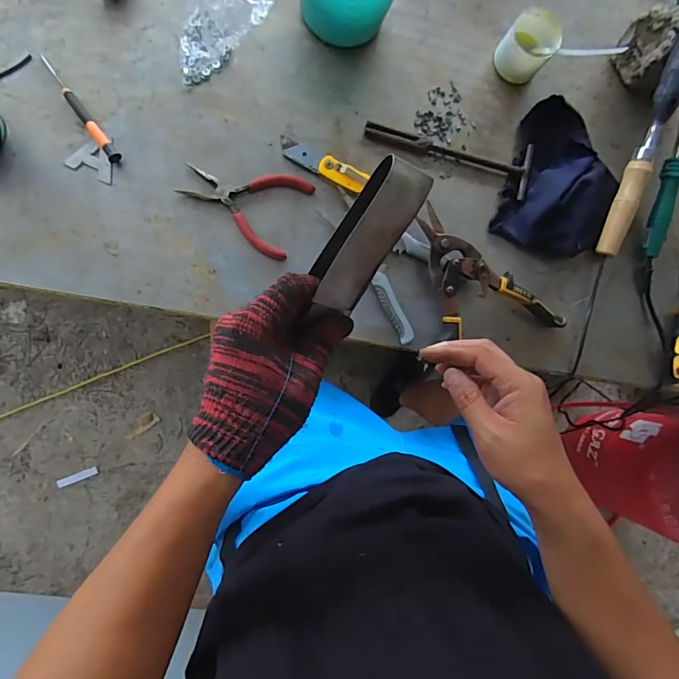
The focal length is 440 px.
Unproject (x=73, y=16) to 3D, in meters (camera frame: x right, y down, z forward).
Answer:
(-0.314, -0.382, 0.515)

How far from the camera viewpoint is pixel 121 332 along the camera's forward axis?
120.3cm

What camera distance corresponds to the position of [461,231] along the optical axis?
0.565 meters

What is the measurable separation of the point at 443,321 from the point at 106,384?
1.013 m

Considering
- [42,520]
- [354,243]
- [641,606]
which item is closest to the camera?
[354,243]

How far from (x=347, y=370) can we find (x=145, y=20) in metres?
0.940

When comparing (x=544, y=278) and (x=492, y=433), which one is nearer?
(x=492, y=433)

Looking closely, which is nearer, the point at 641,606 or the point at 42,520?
the point at 641,606

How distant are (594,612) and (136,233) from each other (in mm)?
561

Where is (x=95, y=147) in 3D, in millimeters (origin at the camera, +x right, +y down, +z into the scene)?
(-282, -222, 503)

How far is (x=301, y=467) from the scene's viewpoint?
18.89 inches

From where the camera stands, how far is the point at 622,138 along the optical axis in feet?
1.992

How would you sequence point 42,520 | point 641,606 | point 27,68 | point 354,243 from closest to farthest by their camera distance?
point 354,243 → point 641,606 → point 27,68 → point 42,520

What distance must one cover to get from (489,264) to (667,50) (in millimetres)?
348

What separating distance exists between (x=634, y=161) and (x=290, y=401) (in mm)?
565

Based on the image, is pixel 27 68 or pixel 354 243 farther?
pixel 27 68

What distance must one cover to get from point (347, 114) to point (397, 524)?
0.485 m

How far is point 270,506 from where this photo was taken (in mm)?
455

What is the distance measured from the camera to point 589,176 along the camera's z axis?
568 mm

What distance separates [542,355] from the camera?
1.913ft

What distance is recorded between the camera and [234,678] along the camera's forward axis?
27.1 cm

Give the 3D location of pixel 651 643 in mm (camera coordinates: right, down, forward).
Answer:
(219, 213, 305)

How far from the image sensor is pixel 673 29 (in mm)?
551
